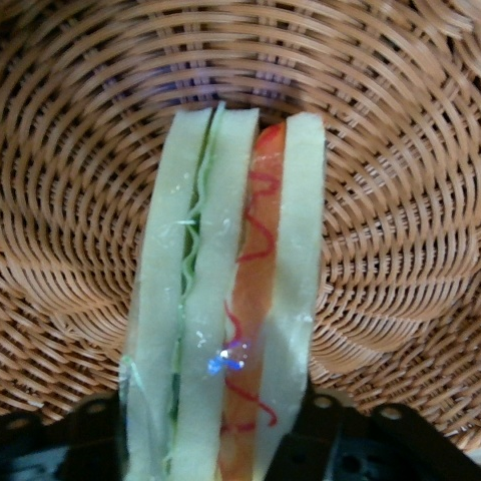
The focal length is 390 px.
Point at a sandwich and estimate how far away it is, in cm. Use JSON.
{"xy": [216, 355], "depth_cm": 10.7}
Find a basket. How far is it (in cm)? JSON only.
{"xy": [452, 100], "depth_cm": 12.7}
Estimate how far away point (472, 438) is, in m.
0.185
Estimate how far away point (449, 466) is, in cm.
8.9
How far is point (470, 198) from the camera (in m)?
0.149
